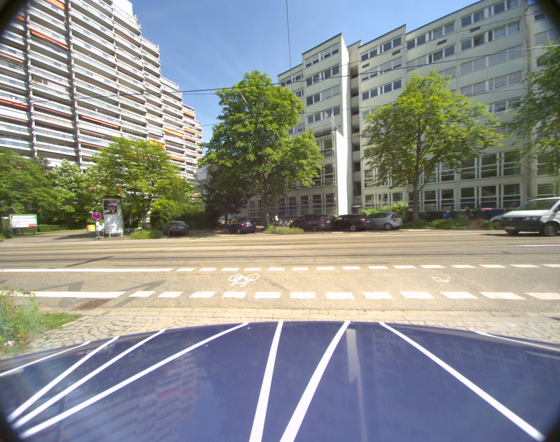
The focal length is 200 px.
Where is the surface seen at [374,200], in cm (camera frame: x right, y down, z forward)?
(1362, -326, 2867)

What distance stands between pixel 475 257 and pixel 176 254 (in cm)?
1185

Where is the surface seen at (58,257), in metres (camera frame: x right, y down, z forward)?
(-11.27, 1.72, 9.97)

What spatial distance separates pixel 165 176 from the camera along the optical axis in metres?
20.0

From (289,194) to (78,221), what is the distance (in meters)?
43.5

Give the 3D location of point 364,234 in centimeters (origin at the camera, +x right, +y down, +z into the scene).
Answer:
(633, 89, 1495)

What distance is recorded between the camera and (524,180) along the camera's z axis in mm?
21731

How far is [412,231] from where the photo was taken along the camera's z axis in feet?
53.2

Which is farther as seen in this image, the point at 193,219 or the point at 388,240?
the point at 193,219

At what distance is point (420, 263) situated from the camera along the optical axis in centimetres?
631

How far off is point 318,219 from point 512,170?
80.9ft

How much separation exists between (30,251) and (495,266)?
23496 mm

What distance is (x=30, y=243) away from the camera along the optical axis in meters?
18.5

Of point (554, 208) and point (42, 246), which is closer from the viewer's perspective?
point (554, 208)

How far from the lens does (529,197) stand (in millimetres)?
24397

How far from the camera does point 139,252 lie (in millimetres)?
10358

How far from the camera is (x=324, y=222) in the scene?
54.3ft

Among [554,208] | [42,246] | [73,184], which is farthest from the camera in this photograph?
[73,184]

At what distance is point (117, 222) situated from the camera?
20.2 meters

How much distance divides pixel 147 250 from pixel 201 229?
13.5m

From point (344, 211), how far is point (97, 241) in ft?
87.0

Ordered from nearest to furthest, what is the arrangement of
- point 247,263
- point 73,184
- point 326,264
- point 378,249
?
point 326,264 → point 247,263 → point 378,249 → point 73,184

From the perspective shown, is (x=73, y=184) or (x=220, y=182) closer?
(x=220, y=182)
